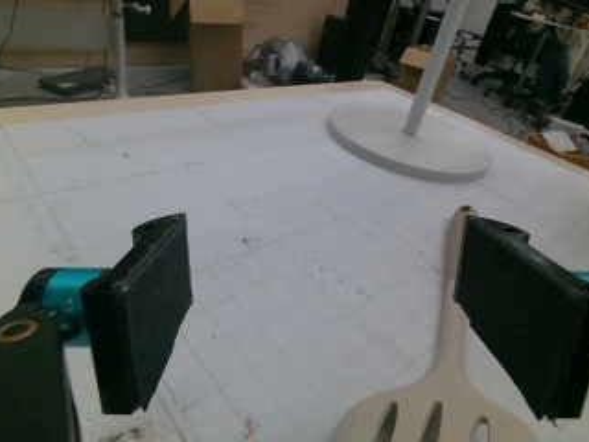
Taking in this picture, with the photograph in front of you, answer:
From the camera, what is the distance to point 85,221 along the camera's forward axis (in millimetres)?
277

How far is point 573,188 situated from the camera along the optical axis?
1.641ft

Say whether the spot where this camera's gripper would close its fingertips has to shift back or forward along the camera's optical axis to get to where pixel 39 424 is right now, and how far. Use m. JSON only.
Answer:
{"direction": "back", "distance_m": 0.069}

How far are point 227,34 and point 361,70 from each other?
1.003 m

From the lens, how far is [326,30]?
10.966 feet

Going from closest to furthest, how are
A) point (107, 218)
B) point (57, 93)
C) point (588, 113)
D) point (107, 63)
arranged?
point (107, 218) < point (57, 93) < point (107, 63) < point (588, 113)

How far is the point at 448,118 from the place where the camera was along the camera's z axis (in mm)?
654

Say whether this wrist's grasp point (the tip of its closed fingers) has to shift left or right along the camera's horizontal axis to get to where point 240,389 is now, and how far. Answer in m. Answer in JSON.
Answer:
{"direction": "left", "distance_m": 0.034}

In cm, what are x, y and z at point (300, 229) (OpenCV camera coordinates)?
(0.5, 0.7, 31.8)

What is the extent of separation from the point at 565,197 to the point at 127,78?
8.140 feet

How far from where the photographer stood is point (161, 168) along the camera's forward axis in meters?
0.354

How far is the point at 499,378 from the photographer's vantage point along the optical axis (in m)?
0.233

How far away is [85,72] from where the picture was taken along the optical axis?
2149mm

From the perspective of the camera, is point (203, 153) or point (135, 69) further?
point (135, 69)

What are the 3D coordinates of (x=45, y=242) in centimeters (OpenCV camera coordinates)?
(-16.1, 1.4, 25.3)

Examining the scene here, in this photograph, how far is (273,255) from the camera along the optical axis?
286mm

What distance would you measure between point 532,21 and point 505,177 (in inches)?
143.85

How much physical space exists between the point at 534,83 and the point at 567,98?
29.6cm

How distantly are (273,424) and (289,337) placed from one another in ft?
0.170

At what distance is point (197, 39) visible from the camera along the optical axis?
2.213 metres

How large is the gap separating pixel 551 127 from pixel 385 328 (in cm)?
350.5

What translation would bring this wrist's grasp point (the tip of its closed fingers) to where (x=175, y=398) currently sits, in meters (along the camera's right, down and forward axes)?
(-0.063, 0.076, 0.073)

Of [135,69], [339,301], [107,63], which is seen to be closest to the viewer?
[339,301]

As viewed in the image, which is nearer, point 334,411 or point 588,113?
point 334,411

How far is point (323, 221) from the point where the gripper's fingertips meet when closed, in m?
0.220

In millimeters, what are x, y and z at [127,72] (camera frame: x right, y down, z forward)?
(-1044, -928, 2468)

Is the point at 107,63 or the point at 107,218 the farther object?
the point at 107,63
